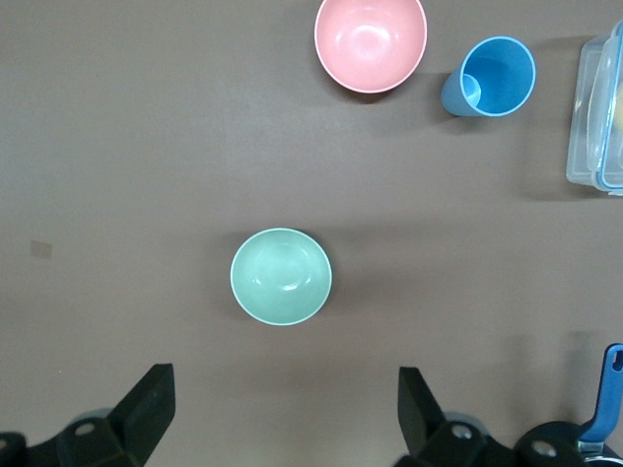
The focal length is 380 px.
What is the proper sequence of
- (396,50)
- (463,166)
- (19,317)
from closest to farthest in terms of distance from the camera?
1. (396,50)
2. (463,166)
3. (19,317)

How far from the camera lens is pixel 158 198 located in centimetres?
53.9

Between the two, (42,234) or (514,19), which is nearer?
(514,19)

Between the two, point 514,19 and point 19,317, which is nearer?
point 514,19

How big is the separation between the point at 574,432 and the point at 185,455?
61.4 centimetres

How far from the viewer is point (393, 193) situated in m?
0.54

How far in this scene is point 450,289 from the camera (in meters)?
0.56

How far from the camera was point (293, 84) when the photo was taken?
51.1cm

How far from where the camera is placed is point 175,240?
550mm

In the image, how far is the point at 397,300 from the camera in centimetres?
56.6

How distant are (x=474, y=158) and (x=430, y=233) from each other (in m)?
0.12

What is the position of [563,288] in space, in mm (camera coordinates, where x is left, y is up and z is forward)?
(-377, -82, 561)

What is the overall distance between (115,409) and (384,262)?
471mm

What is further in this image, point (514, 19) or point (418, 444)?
point (514, 19)

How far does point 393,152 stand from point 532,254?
256 mm

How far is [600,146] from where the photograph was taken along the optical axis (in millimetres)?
458

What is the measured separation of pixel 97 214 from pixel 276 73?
0.32m

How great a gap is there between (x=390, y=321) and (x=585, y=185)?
0.34 metres

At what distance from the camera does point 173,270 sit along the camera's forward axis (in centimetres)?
55.8

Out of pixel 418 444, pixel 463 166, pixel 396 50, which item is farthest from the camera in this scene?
pixel 463 166

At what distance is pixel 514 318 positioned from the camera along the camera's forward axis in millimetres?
570

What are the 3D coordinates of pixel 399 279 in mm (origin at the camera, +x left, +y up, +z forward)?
(-130, -67, 560)

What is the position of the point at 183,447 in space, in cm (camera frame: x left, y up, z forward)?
(20.6, -34.6, 61.0)
